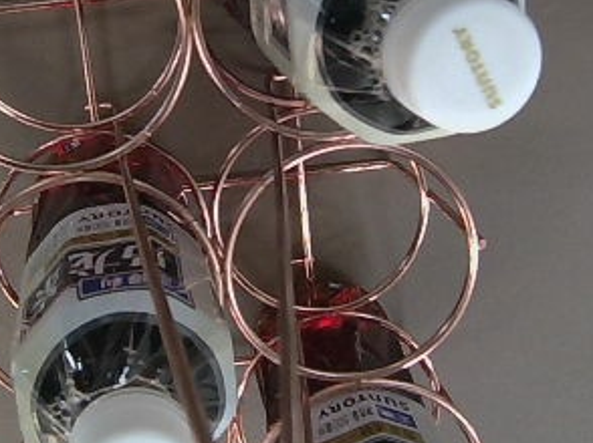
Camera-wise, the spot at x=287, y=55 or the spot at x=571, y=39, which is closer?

spot at x=287, y=55

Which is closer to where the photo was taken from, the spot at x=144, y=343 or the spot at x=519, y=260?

spot at x=144, y=343

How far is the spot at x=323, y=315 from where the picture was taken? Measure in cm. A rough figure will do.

41

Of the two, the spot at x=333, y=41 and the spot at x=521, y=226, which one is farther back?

spot at x=521, y=226

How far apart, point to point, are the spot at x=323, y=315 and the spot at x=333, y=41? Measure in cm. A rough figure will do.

20

